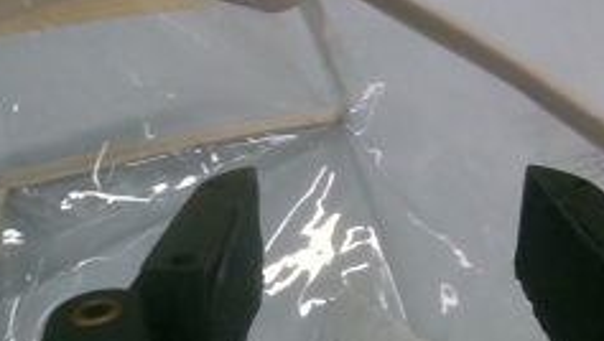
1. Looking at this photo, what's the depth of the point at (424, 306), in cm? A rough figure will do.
32 centimetres
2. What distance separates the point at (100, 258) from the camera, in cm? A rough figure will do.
31 centimetres
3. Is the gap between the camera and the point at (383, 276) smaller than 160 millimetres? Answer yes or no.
no
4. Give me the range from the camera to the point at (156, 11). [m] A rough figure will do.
0.38 metres
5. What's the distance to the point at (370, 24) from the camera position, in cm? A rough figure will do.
39 centimetres
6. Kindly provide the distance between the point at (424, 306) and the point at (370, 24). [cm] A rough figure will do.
20 centimetres
